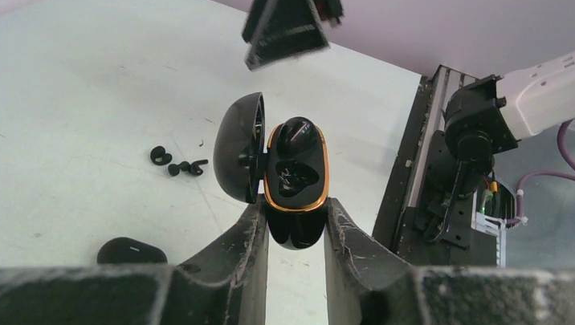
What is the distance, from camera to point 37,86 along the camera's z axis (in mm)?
507

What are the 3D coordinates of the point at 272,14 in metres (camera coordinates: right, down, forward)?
(-0.012, -0.126, 0.294)

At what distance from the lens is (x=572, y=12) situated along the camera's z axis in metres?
0.532

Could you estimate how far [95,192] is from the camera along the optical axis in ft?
1.332

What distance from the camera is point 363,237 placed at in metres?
0.098

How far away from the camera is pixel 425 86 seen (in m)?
0.652

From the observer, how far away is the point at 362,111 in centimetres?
55.9

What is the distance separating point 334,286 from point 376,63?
2.058 feet

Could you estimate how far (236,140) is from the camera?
0.113 metres

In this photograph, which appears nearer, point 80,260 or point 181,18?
point 80,260

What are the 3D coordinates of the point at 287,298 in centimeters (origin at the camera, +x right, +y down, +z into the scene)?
(0.0, 13.9, 35.1)

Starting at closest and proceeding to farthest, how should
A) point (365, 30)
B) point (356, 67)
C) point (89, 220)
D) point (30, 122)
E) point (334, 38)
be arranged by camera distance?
point (89, 220) → point (30, 122) → point (356, 67) → point (365, 30) → point (334, 38)

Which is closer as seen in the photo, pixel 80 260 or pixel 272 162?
pixel 272 162

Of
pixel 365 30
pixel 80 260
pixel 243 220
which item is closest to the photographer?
pixel 243 220

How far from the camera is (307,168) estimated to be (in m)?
0.125

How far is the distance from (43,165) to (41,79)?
17.1 cm

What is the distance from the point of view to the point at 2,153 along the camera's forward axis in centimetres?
42.7

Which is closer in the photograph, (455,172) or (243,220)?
(243,220)

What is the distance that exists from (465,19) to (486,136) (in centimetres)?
35.6

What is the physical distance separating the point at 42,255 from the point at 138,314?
0.401 m

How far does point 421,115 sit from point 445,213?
0.217 metres

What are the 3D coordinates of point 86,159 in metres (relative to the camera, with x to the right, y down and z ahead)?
(-0.246, -0.004, 0.435)

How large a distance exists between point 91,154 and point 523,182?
0.591 meters
